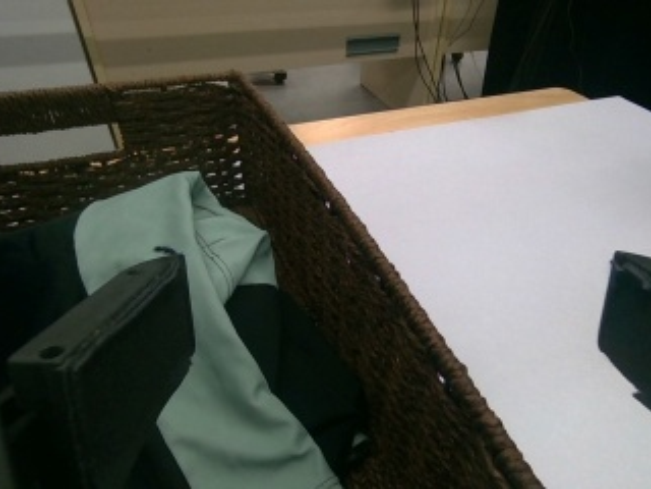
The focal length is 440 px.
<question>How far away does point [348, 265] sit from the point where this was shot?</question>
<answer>8 inches</answer>
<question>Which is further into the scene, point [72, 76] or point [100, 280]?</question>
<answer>point [72, 76]</answer>
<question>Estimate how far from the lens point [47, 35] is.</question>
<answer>47 inches</answer>
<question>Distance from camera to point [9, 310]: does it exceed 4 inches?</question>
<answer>yep</answer>
